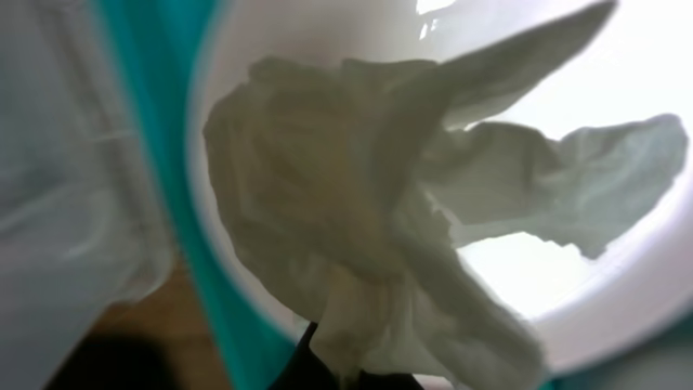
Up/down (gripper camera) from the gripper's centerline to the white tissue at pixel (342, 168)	Up.
